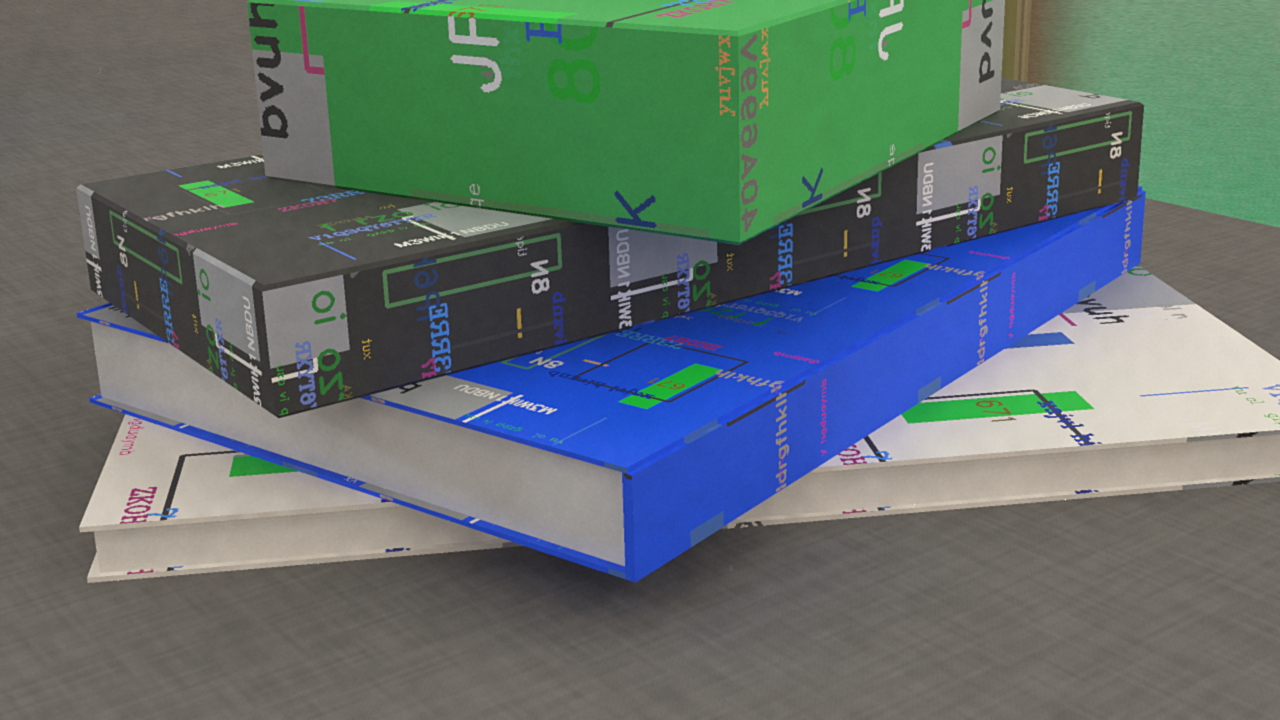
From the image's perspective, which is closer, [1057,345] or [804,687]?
[804,687]

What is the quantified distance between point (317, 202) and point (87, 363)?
110 millimetres

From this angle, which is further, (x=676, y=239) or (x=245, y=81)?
(x=245, y=81)

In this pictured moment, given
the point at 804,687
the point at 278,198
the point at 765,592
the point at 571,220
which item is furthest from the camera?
the point at 278,198

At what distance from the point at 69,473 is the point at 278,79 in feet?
0.299

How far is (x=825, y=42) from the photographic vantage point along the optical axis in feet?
1.009

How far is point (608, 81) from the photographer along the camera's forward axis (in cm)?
29.6

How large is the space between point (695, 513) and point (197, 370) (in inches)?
4.33

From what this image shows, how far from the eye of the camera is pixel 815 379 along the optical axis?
303 millimetres

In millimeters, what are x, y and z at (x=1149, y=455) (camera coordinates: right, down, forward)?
(97, 18, 320)

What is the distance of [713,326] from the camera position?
32.6 cm

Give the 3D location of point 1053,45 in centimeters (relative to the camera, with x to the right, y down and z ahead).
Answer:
(84.4, -64.2, 343.3)

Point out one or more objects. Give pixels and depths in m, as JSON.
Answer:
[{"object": "box", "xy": [534, 284], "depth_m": 0.309}]

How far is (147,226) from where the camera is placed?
12.52 inches

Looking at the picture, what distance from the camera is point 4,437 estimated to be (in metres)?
0.364

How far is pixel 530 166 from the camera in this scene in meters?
0.311

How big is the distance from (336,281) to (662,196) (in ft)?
0.193

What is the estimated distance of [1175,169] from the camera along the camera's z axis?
340.4 cm
